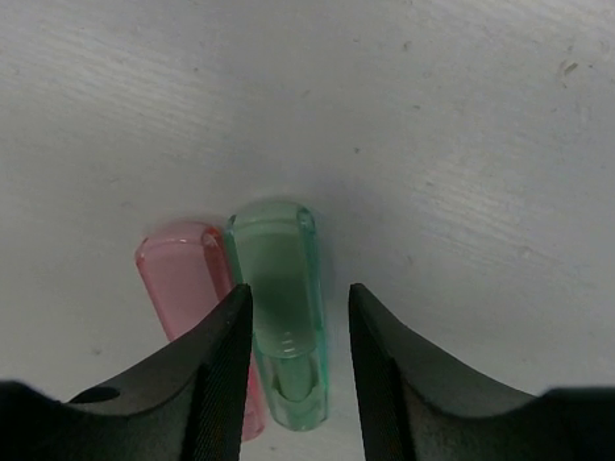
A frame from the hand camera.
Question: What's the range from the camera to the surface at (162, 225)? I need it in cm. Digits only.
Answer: 16.1

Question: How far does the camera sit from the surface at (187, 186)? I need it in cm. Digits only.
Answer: 15.5

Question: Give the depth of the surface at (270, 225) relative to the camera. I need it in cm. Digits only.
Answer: 14.7

